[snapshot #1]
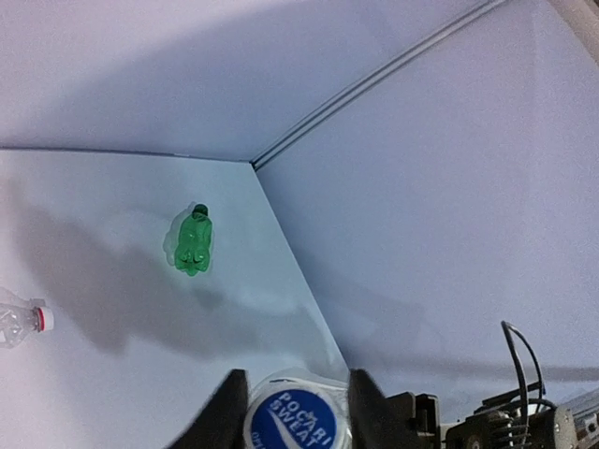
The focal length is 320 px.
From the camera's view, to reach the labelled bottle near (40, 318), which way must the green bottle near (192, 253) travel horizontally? Left.
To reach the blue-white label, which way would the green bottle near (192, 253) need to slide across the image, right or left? Right.
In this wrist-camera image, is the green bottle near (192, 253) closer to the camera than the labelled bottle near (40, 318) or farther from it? Farther.
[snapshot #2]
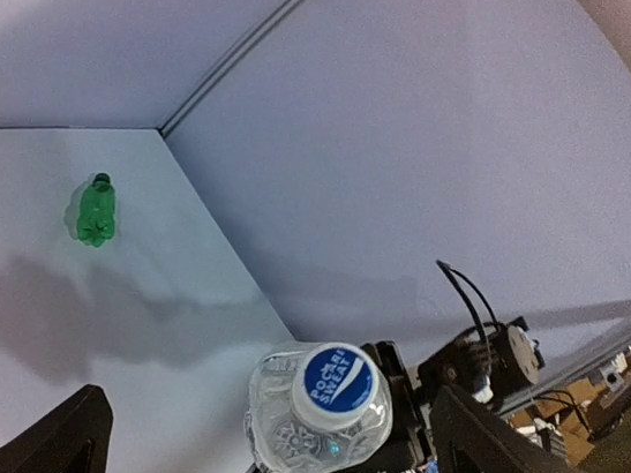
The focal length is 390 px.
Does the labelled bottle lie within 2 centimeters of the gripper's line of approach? No.
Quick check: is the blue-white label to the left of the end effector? No.
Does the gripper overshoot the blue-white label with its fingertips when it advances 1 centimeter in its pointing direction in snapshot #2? No.
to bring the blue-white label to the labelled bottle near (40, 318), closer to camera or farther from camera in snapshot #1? Farther.
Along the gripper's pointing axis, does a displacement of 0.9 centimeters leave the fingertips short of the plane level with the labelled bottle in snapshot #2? Yes.
